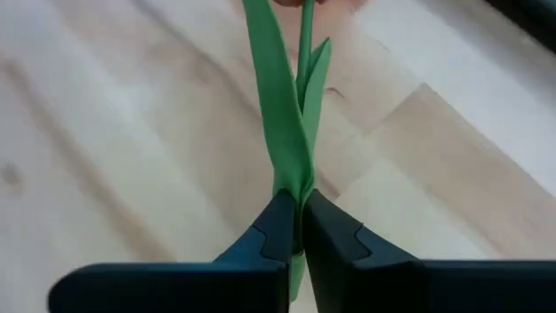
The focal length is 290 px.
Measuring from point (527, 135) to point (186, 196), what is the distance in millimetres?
181

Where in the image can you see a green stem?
(302, 103)

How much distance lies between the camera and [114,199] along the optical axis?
0.571 feet

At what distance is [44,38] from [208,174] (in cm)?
15.4

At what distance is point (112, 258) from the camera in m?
0.170

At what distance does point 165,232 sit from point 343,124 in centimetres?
11.9

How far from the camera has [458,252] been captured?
142 millimetres

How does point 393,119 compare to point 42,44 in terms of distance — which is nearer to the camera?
point 393,119

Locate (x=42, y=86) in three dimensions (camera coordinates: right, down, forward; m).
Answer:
(-0.159, -0.047, 0.191)

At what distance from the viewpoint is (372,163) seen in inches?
6.02

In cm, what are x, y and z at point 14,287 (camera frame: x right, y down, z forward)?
(-16.5, 8.2, 17.8)

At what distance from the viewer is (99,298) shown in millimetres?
34

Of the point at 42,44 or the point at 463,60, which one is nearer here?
the point at 463,60

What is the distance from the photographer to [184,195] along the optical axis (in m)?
0.167

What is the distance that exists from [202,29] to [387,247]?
0.542 feet

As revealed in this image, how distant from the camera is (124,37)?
0.185 m

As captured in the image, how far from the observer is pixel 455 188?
14.5 cm

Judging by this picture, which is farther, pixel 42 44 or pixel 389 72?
pixel 42 44
